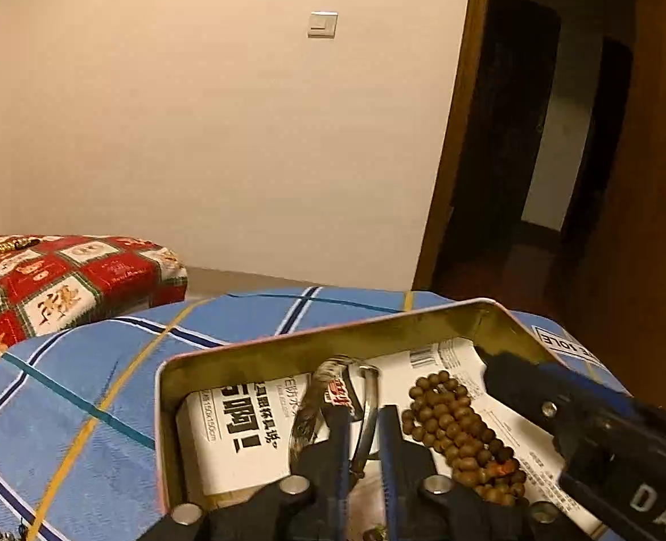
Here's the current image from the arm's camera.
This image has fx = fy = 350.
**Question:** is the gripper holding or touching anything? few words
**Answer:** looks like a silver bangle, between the fingers

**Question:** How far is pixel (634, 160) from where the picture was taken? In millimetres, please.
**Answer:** 953 mm.

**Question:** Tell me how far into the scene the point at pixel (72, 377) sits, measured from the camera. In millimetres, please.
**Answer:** 164 mm.

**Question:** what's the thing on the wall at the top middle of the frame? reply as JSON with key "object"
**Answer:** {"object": "light switch"}

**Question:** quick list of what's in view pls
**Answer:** metal tin, brown beads, silver bangle, printed paper, blue plaid fabric, red patterned fabric, light switch, doorway, gripper

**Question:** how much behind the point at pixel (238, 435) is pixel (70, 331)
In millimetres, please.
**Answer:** 41 mm.

